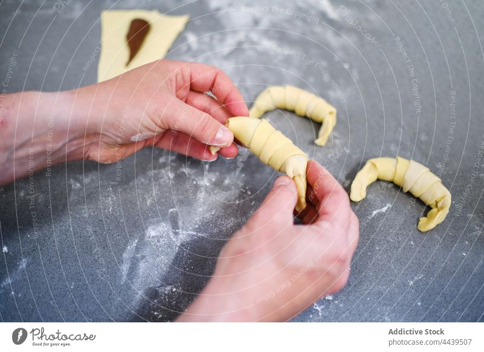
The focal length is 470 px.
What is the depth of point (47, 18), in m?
0.532
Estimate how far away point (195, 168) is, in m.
0.466
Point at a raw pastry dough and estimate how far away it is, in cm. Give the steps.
Position in the image: (408, 182)
Endpoints: (363, 167), (450, 204)
Apparent size = sqrt((450 - 363)**2 + (204 - 167)**2) = 95 px
Physical size ~ 8.8 cm
Distance = focal length * physical size / apparent size = 470 * 8.8 / 95 = 43.5 cm
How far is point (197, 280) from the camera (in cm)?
41.7
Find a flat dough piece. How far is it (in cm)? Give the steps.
Position in the image: (148, 47)
Endpoints: (100, 57), (188, 16)
Apparent size = sqrt((188 - 100)**2 + (57 - 16)**2) = 97 px
Physical size ~ 10.8 cm
Distance = focal length * physical size / apparent size = 470 * 10.8 / 97 = 52.3 cm
